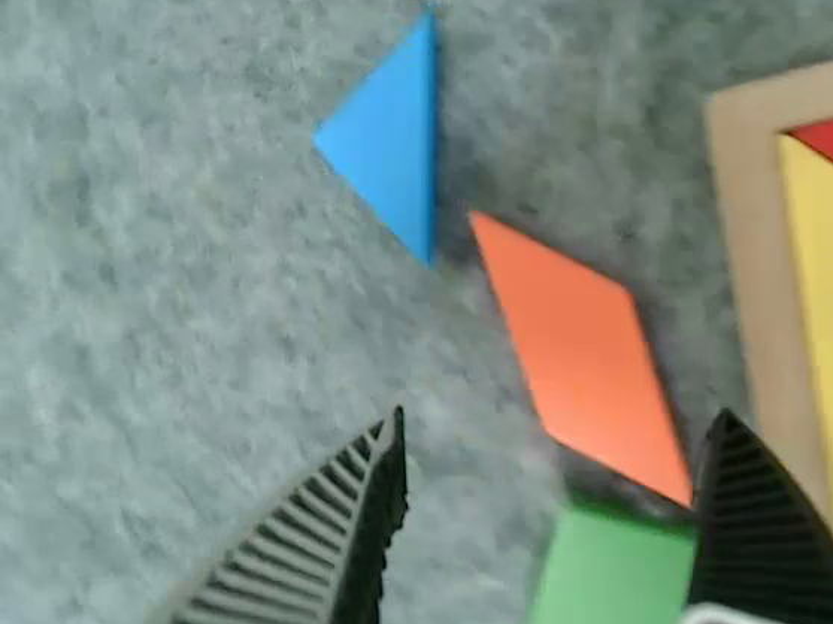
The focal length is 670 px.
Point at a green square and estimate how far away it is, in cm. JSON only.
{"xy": [612, 587], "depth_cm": 14.4}
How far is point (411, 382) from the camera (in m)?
0.151
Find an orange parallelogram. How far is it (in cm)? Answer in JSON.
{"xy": [584, 348], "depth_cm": 13.6}
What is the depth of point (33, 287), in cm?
15.7
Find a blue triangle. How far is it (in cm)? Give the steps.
Location: (390, 132)
Edges: (314, 137), (438, 137)
Size in the image = 438 - 314 = 124 px
True size ~ 2.5 cm
Depth = focal length * true size / size in the image = 670 * 2.5 / 124 = 13.5 cm
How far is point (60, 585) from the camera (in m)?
0.172
